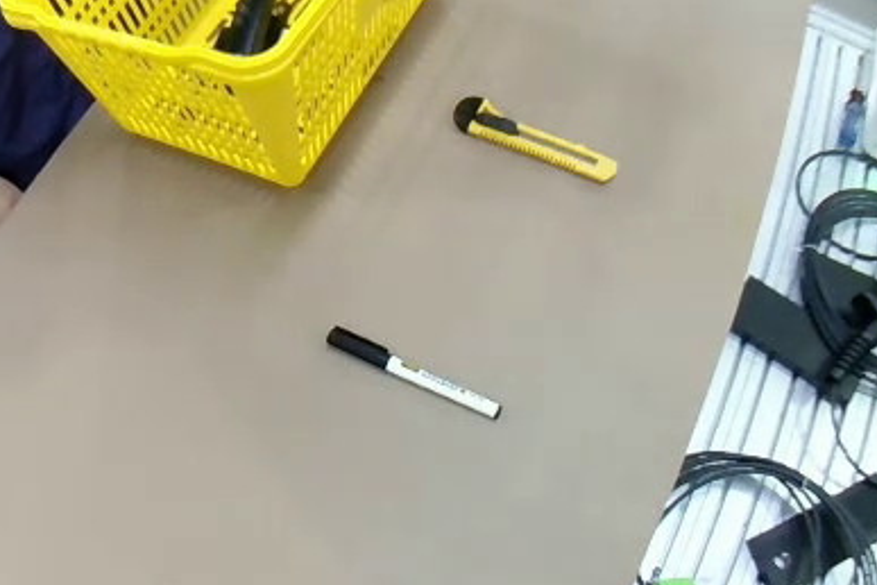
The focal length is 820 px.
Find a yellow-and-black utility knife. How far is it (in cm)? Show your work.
Location: (535, 139)
Edges: (455, 106), (611, 181)
Size in pixels = √((611 - 455)² + (181 - 106)²) = 173 px
Real size ≈ 14.5 cm
Depth = focal length · real size / size in pixels = 820 · 14.5 / 173 = 68.7 cm
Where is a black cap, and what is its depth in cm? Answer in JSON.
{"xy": [359, 348], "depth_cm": 59.8}
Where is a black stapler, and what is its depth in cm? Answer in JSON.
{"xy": [248, 14], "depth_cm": 68.5}
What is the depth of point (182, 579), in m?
0.553
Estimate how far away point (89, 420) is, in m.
0.605
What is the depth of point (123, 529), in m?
0.571
